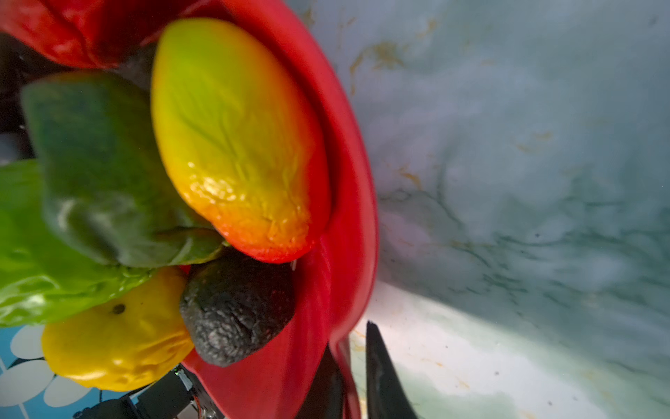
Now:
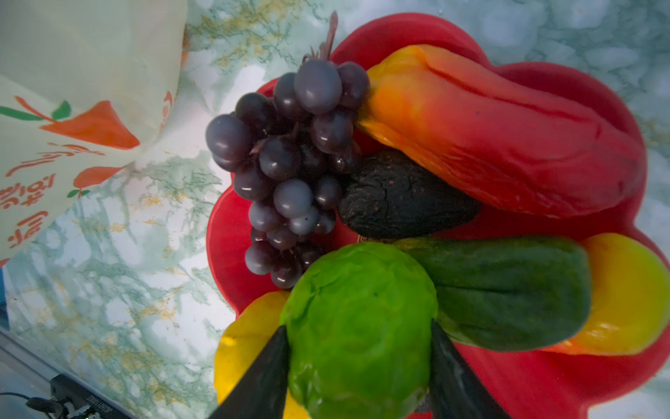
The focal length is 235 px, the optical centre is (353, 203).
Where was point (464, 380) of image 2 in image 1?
on the gripper
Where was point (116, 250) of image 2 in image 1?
hidden
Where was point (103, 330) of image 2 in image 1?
hidden
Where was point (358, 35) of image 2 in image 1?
out of view
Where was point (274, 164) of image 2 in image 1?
out of view
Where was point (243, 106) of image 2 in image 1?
out of view
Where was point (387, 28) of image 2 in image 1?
out of view
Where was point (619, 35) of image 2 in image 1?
out of view
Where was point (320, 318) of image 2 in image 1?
out of view
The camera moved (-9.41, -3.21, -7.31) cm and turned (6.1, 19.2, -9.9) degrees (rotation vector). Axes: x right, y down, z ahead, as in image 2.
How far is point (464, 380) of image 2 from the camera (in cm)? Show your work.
In image 1: it moves with the camera, so can't triangulate
Depth by eye: about 6.3 cm
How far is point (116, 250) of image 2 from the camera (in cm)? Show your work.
In image 1: hidden, so can't triangulate
Depth by eye: about 27.7 cm
